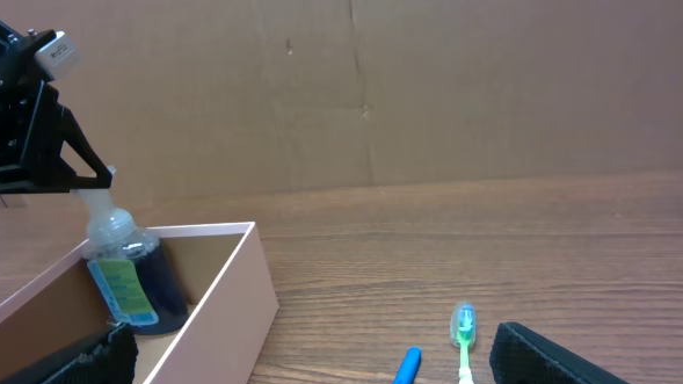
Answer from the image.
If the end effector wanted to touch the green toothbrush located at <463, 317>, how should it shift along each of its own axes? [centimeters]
You'd move 12.8 centimeters right, 14.2 centimeters down and 17.5 centimeters forward.

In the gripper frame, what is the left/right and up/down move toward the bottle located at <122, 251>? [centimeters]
In the gripper's own frame, pointing the fingers straight at the bottle located at <122, 251> calls for a shift of 17.7 centimeters left and 11.3 centimeters down.

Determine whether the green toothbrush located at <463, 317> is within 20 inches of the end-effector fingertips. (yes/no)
yes

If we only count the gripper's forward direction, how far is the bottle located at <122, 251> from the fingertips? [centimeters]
That'd be 23.1 centimeters.

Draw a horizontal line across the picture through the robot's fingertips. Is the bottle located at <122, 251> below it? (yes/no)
No.

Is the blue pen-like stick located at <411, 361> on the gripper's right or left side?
Looks like right.

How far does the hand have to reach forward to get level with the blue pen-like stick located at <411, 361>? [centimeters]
Close to 14.7 centimeters.

